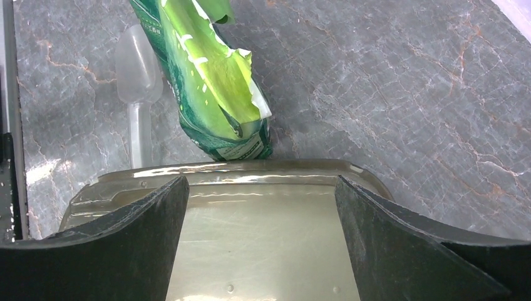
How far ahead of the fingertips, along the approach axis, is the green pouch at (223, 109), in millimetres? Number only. 39
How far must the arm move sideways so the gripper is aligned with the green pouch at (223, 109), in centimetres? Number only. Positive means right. -2.1
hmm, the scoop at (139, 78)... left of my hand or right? left
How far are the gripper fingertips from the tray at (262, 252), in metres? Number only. 0.191
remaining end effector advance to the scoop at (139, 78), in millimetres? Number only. 254
